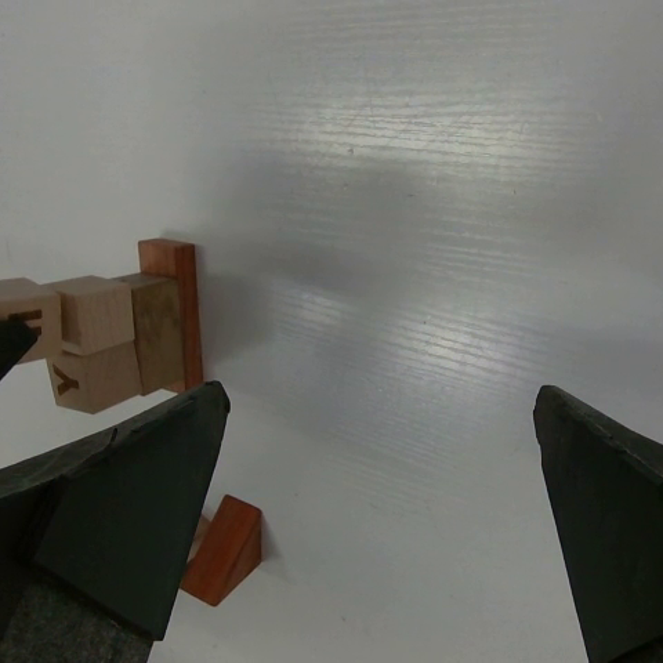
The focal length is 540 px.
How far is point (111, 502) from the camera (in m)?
0.092
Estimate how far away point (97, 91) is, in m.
0.307
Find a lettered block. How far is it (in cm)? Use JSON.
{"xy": [97, 304], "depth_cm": 25.5}
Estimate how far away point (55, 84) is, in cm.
32.1
